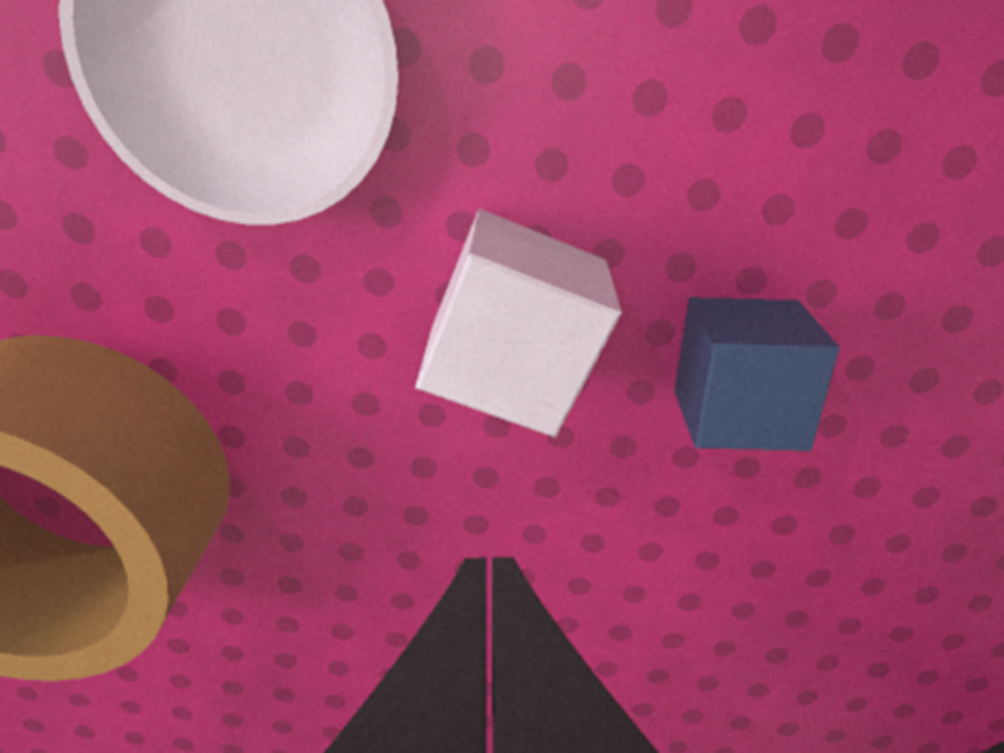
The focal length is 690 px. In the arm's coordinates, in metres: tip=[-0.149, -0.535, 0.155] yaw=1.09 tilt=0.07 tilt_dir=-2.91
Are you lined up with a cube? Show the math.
Cube: at (753, 374)
Going straight down, the gripper lands at: (500, 391)
Gap right in the image ≈ 0.068 m
Gap up in the image ≈ 0.026 m
Image right, in the arm's axes = (cos(yaw), sin(yaw)) = (cos(1.09), sin(1.09)) = (0.462, 0.887)
Image up, in the arm's axes = (-sin(yaw), cos(yaw)) = (-0.887, 0.462)
Move = gap right × image right + gap up × image up = 0.068 × (0.462, 0.887) + 0.026 × (-0.887, 0.462) = (0.008, 0.072) m
Goal = tip + move = (-0.149, -0.535) + (0.008, 0.072) = (-0.141, -0.463) m
Length of the move = √(0.008² + 0.072²) = 0.072 m
Lined up (within 0.02 m)? 0.072 ≥ 0.02, so no
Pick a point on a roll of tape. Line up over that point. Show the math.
Roll of tape: at (92, 455)
Going straight down, the gripper lands at: (500, 391)
Gap right in the image ≈ -0.108 m
Gap up in the image ≈ 0.004 m
Image right, in the arm's axes = (cos(yaw), sin(yaw)) = (cos(1.09), sin(1.09)) = (0.462, 0.887)
Image up, in the arm's axes = (-sin(yaw), cos(yaw)) = (-0.887, 0.462)
Move = gap right × image right + gap up × image up = -0.108 × (0.462, 0.887) + 0.004 × (-0.887, 0.462) = (-0.053, -0.094) m
Goal = tip + move = (-0.149, -0.535) + (-0.053, -0.094) = (-0.202, -0.629) m
Length of the move = √((-0.053)² + (-0.094)²) = 0.108 m
Lined up before moving (within 0.02 m)? 0.108 ≥ 0.02, so no
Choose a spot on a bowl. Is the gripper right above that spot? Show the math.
Bowl: at (231, 55)
Going straight down, the gripper lands at: (500, 391)
Gap right in the image ≈ -0.067 m
Gap up in the image ≈ 0.099 m
Image right, in the arm's axes = (cos(yaw), sin(yaw)) = (cos(1.09), sin(1.09)) = (0.462, 0.887)
Image up, in the arm's axes = (-sin(yaw), cos(yaw)) = (-0.887, 0.462)
Move = gap right × image right + gap up × image up = -0.067 × (0.462, 0.887) + 0.099 × (-0.887, 0.462) = (-0.119, -0.014) m
Goal = tip + move = (-0.149, -0.535) + (-0.119, -0.014) = (-0.268, -0.549) m
Length of the move = √((-0.119)² + (-0.014)²) = 0.120 m
Lined up (within 0.02 m)? 0.120 ≥ 0.02, so no
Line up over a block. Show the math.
Block: at (518, 325)
Going straight down, the gripper lands at: (500, 391)
Gap right in the image ≈ 0.005 m
Gap up in the image ≈ 0.042 m
Image right, in the arm's axes = (cos(yaw), sin(yaw)) = (cos(1.09), sin(1.09)) = (0.462, 0.887)
Image up, in the arm's axes = (-sin(yaw), cos(yaw)) = (-0.887, 0.462)
Move = gap right × image right + gap up × image up = 0.005 × (0.462, 0.887) + 0.042 × (-0.887, 0.462) = (-0.035, 0.024) m
Goal = tip + move = (-0.149, -0.535) + (-0.035, 0.024) = (-0.184, -0.511) m
Length of the move = √((-0.035)² + 0.024²) = 0.042 m
Lined up before moving (within 0.02 m)? 0.042 ≥ 0.02, so no
